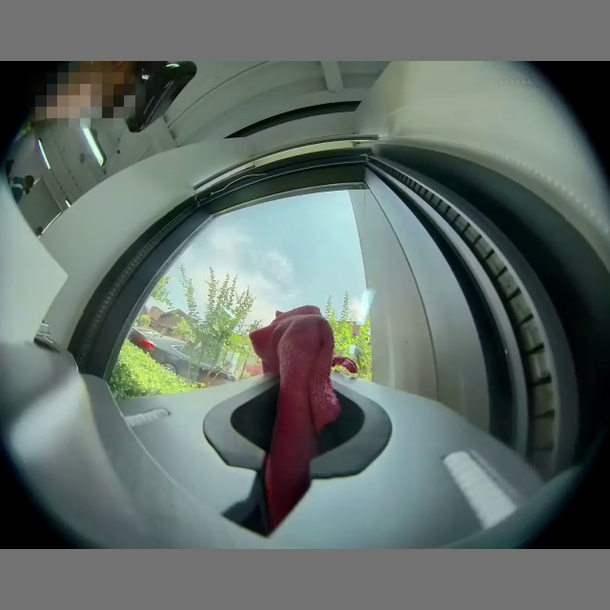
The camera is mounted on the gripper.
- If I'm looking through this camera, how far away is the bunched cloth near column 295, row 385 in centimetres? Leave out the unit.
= 7.5
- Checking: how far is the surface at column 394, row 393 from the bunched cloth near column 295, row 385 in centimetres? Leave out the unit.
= 5.5
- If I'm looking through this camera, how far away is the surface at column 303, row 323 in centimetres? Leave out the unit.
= 9.5
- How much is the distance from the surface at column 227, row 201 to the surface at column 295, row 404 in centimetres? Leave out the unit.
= 67.8
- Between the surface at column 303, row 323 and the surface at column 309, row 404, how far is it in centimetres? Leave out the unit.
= 5.0
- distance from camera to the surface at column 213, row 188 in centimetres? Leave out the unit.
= 42.0
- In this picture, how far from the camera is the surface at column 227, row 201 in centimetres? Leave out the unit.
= 46.6
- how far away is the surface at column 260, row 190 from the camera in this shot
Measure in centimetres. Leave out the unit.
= 42.5
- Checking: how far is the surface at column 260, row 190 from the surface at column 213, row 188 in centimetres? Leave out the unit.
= 20.4
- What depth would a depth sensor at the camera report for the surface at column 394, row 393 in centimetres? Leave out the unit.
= 6.3
